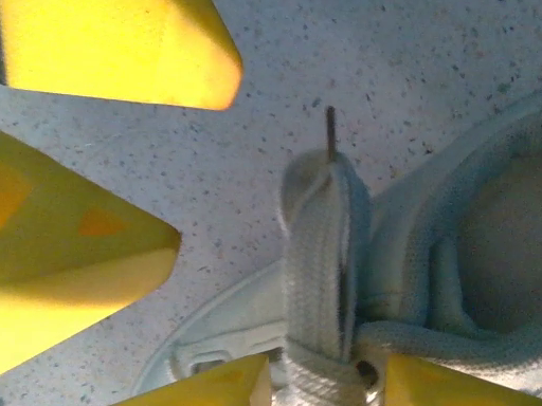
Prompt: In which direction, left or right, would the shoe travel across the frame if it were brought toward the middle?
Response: left

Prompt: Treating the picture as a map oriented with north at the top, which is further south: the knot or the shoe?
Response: the knot

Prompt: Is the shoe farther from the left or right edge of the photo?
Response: left

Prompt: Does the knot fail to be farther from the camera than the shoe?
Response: yes

